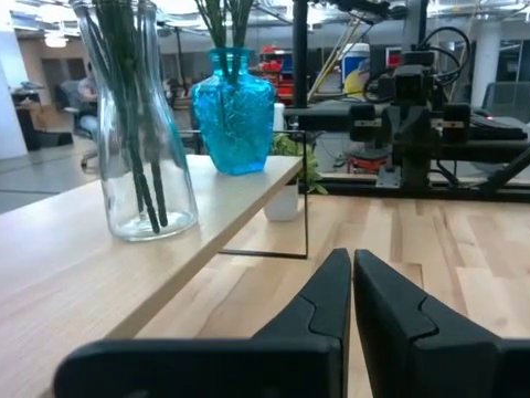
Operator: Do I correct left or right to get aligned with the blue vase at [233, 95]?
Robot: left
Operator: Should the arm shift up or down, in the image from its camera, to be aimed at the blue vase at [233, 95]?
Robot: up
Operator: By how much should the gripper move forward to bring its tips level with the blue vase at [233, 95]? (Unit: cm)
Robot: 29.0 centimeters
